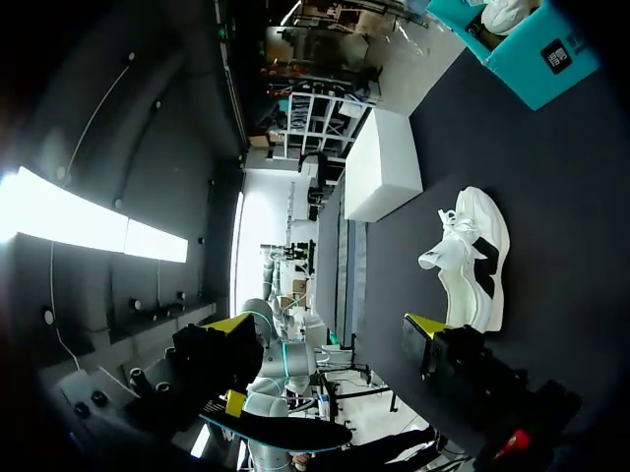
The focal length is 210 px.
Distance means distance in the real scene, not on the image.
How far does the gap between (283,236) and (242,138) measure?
9.175ft

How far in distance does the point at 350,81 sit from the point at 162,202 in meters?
3.696

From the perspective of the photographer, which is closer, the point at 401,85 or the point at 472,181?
the point at 472,181

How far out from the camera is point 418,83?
64.29 inches

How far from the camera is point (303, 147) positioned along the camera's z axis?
4345mm

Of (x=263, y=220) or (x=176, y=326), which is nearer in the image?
(x=176, y=326)

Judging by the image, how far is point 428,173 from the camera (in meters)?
0.529

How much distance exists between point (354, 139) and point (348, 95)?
107.8 cm

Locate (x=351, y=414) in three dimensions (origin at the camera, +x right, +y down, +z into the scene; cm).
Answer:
(41.7, 325.0, 287.3)

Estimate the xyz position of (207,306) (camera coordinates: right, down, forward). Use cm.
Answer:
(-268.3, 141.1, 380.6)

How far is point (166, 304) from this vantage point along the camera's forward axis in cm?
272.4

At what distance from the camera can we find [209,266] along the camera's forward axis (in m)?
4.308

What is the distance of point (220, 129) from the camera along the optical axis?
3589 millimetres

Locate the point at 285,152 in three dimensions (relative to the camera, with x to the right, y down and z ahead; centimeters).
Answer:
(-103.4, -210.9, 450.0)

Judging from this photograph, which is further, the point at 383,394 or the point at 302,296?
the point at 302,296

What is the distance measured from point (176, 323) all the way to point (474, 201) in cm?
374.1

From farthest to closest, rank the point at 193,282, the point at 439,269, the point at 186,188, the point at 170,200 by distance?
the point at 193,282 → the point at 186,188 → the point at 170,200 → the point at 439,269

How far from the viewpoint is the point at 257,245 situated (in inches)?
179.43

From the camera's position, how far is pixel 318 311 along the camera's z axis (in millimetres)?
2396

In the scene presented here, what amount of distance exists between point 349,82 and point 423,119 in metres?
3.037

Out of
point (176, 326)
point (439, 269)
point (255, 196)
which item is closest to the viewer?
point (439, 269)

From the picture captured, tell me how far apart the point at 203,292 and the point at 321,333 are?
2962mm

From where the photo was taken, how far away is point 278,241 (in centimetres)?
455.6
